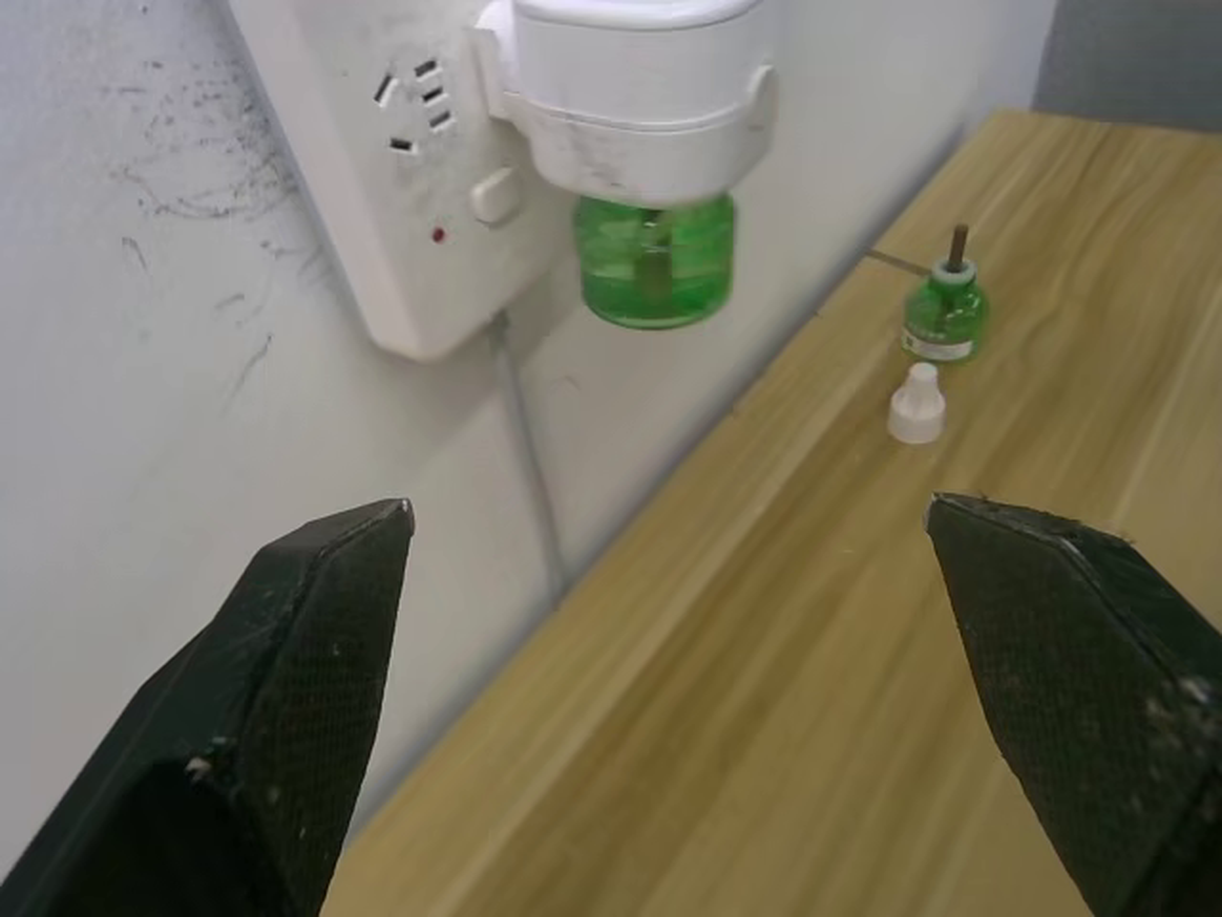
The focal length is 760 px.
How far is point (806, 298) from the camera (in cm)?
48.8
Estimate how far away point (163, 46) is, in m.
0.161
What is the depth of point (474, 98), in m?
0.183
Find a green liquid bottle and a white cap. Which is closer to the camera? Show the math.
Green liquid bottle: pixel (653, 258), depth ≈ 18.6 cm
White cap: pixel (917, 405), depth ≈ 38.0 cm
Compare the depths: 18.6 < 38.0
Answer: green liquid bottle
